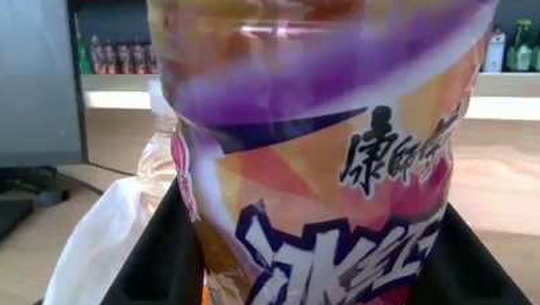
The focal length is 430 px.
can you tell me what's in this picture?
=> a big drink bottle with an orange and purple label fills the view, with a wooden surface, a white plastic bag, part of a dark screen and a shelf of small bottles behind it.
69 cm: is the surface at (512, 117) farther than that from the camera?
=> No.
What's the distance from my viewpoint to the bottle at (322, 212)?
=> Around 6.9 cm.
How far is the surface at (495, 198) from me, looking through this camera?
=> Around 46.2 cm.
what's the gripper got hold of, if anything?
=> it looks like there's a bottle with an orange and purple label between its black jaws.
